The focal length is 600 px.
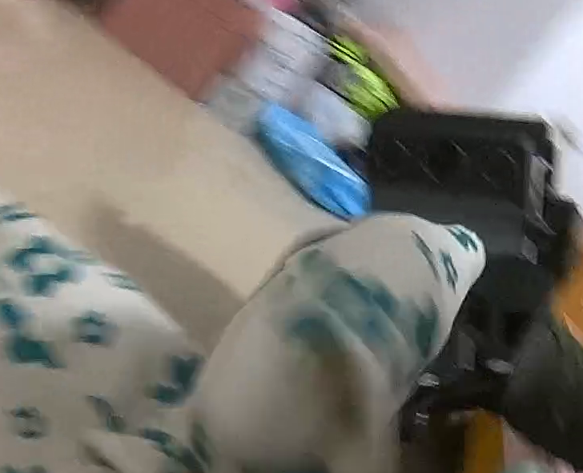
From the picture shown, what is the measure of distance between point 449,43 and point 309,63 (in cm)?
64.3

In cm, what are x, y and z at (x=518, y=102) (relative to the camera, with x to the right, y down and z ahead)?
(51.1, -31.5, 126.8)

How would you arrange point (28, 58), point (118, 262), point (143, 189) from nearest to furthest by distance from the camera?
point (118, 262), point (143, 189), point (28, 58)

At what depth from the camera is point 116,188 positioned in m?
0.388

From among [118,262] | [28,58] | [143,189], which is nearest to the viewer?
[118,262]

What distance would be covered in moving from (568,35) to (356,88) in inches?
25.27

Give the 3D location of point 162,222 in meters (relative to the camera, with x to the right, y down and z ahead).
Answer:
(-0.085, -0.011, 0.393)

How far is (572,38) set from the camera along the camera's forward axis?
1216 millimetres

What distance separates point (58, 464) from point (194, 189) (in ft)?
1.043

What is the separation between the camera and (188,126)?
601 millimetres

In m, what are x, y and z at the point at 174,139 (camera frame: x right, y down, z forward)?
(-0.107, -0.091, 0.539)

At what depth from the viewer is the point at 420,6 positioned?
1.210 m

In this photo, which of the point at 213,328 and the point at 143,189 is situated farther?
the point at 143,189

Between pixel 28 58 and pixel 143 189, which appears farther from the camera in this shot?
pixel 28 58

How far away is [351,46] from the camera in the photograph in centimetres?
98.6

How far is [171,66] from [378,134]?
18.17 inches

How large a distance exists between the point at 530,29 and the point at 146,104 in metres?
0.937

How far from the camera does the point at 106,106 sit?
495 mm

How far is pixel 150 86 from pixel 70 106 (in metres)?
0.190

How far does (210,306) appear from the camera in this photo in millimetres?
347

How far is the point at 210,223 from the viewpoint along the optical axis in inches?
17.46

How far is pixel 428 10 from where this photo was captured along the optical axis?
1.207 meters
